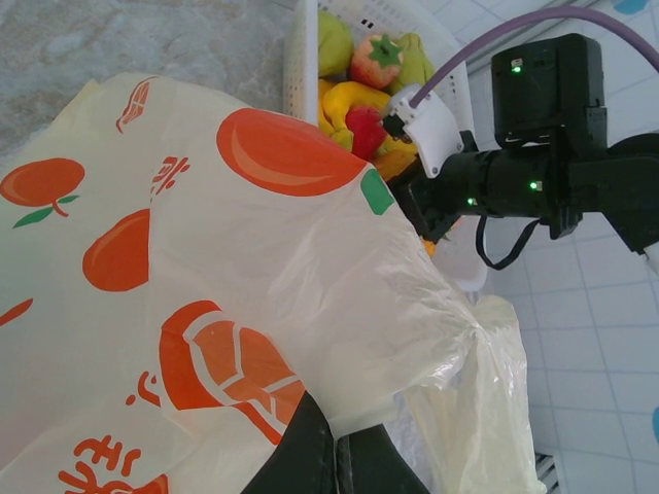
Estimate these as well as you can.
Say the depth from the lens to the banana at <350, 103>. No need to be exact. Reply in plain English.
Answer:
42 cm, roughly.
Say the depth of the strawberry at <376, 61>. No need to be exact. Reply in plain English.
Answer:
41 cm, roughly.
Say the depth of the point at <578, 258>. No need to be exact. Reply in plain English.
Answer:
66 cm, roughly.
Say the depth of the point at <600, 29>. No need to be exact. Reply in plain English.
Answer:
62 cm, roughly.
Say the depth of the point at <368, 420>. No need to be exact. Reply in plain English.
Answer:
7 cm, roughly.
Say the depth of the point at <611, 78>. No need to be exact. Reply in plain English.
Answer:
61 cm, roughly.
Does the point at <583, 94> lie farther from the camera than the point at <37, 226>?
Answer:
Yes
